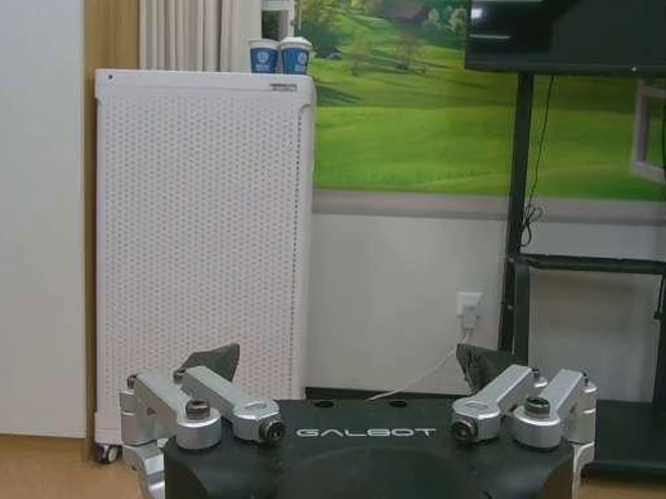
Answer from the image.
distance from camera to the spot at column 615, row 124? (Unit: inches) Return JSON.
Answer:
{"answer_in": 67.3}
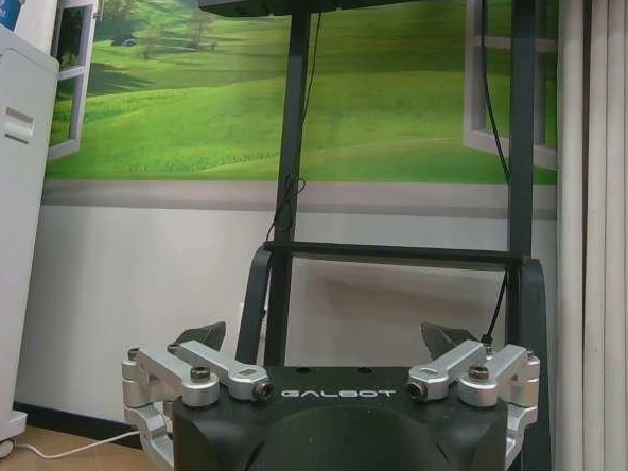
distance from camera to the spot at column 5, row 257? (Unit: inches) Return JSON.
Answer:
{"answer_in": 39.0}
